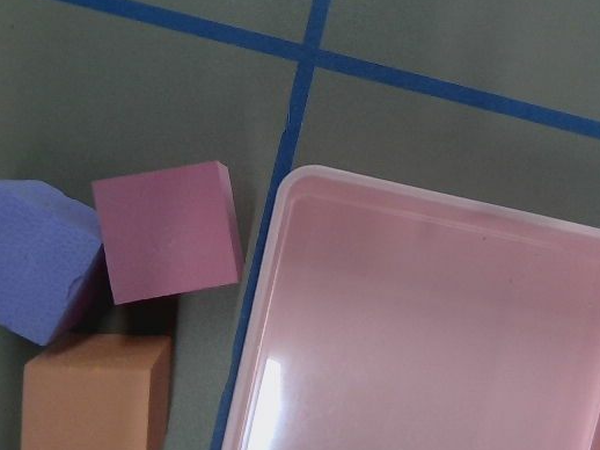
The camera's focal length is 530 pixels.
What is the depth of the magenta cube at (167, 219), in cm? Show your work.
Real size ≈ 5.6 cm
Endpoints: (159, 171), (179, 292)
Size in pixels = √((179 - 159)² + (292 - 171)²) = 123 px
Depth = focal length × real size / size in pixels = 530 × 5.6 / 123 = 24.1 cm
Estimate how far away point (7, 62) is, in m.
0.292
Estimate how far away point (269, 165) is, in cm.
30.8
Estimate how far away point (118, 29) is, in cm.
29.5
